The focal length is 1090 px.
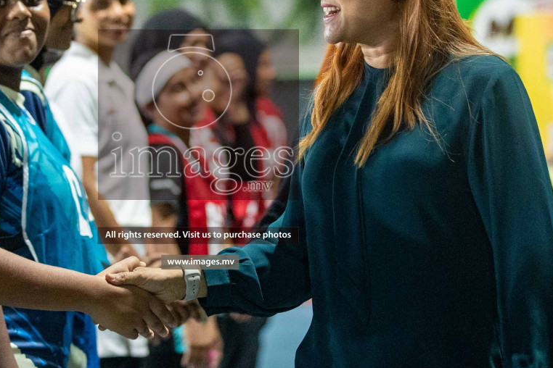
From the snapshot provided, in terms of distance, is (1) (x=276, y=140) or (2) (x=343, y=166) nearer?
(2) (x=343, y=166)

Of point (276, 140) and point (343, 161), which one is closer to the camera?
point (343, 161)

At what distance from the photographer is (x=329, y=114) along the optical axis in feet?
7.96

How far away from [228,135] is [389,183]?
138 cm

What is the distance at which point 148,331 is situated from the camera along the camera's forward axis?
257 centimetres

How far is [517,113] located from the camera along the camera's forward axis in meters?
2.17

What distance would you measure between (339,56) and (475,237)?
1.79 ft

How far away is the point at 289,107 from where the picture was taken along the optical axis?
97.7 inches

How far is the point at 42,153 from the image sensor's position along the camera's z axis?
2.75 m

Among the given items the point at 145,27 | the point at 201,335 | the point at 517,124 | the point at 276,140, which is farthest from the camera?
the point at 276,140

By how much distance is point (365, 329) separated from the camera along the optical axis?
88.3 inches

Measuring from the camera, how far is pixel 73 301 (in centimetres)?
248

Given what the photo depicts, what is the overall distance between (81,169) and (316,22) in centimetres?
1255

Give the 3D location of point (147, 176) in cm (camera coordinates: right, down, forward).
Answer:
(-30, -2, 251)

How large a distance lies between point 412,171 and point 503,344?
0.38m

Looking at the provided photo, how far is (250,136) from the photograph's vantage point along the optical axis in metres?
4.01

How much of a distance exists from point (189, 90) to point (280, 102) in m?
0.21

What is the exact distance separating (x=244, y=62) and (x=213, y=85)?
0.81 metres

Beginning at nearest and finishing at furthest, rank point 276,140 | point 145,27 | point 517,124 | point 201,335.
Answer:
point 517,124 < point 145,27 < point 201,335 < point 276,140

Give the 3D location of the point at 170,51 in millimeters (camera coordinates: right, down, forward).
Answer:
(-237, -298, 2444)

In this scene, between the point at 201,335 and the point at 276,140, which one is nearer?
the point at 201,335

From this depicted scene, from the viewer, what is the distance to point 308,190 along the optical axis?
93.9 inches

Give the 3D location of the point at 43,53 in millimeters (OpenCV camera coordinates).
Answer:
(-795, -446, 3690)
